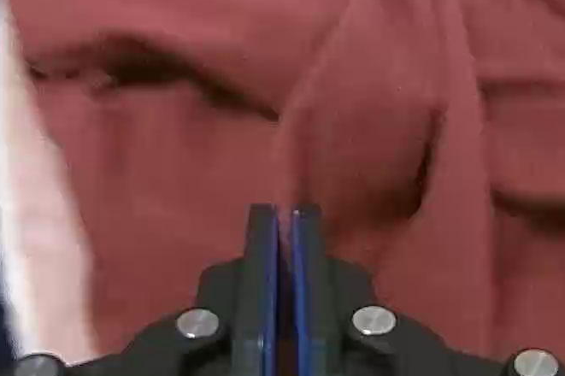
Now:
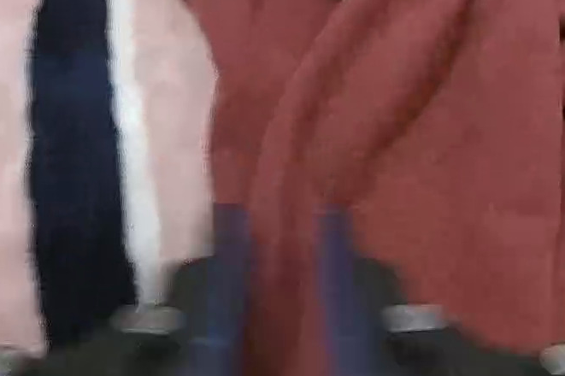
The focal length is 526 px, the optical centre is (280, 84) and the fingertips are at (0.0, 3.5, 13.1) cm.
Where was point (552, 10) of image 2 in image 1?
[470, 79]
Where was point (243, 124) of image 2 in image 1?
[119, 291]
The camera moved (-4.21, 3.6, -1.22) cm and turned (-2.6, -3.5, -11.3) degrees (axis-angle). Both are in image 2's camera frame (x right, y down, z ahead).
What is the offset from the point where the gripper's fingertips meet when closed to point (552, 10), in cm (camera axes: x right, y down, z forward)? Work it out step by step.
In image 1: (470, 79)
Lens distortion: too large to triangulate
Depth by eye ≈ 20.1 cm
Right of the camera ≈ 11.6 cm
Down from the camera ≈ -3.1 cm
Offset = (right, down, depth) - fingertips = (11.6, -3.1, 20.1) - (0.0, 3.5, 13.1) = (11.6, -6.6, 7.0) cm
If I closed now, would that point be between the fingertips? no
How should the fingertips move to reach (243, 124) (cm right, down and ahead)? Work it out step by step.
In image 1: (119, 291)
Lens distortion: too large to triangulate
Depth by eye ≈ 16.8 cm
Right of the camera = (x - centre x) · depth / focal length = (243 - 280) · 16.8 / 526 = -1.2 cm
Down from the camera = (y - centre y) · depth / focal length = (124 - 84) · 16.8 / 526 = 1.3 cm
Offset = (right, down, depth) - fingertips = (-1.2, 1.3, 16.8) - (0.0, 3.5, 13.1) = (-1.2, -2.2, 3.7) cm
If I closed now, would that point be between the fingertips? no
